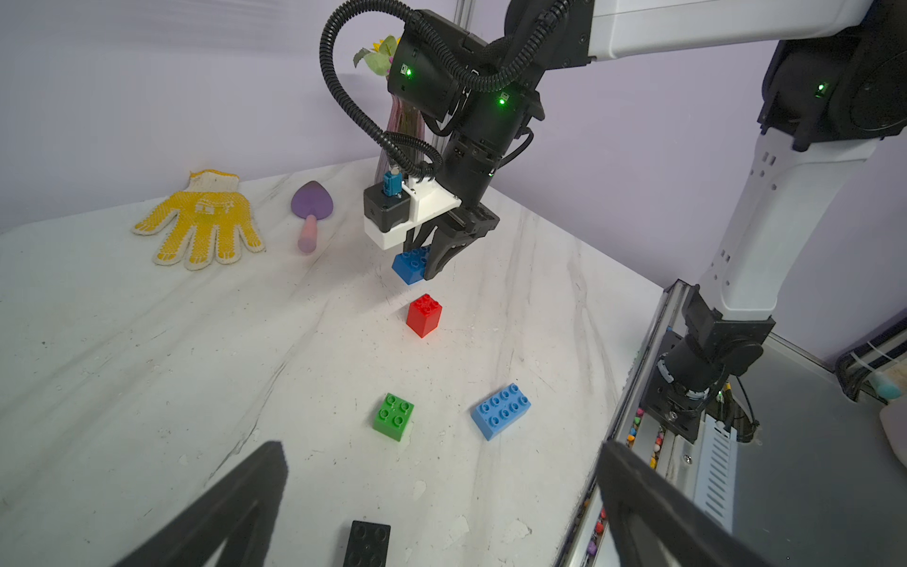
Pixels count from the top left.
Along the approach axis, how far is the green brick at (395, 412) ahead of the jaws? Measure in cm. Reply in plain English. The gripper's remaining advance to be level with the green brick at (395, 412) is 17.6 cm.
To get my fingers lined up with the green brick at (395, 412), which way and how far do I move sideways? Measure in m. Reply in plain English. The horizontal offset in the image from the tool tip to the green brick at (395, 412) is 0.055 m to the left.
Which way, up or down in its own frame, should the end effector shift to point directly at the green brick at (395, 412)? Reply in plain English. In the gripper frame, pointing straight at the green brick at (395, 412) requires the gripper to move down.
